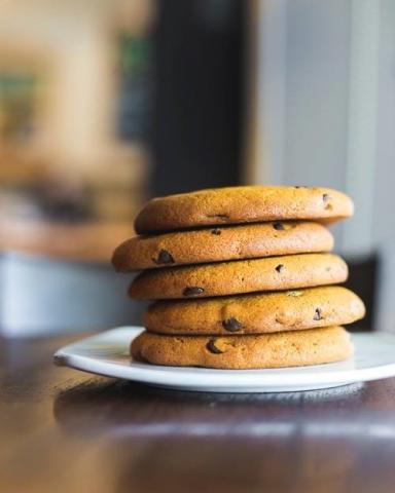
In this image, the depth of the chocolate chip cookie at (221, 245) is roughly 43.9cm.
The spot at (250, 240) sits 44.1cm from the camera.
Judging by eye, the cookie at (246, 349) is 43.8cm from the camera.
In camera coordinates, the spot at (321, 289) has a depth of 45.8cm.
Relative to the camera, the spot at (247, 278) sits at a depth of 43.6cm.
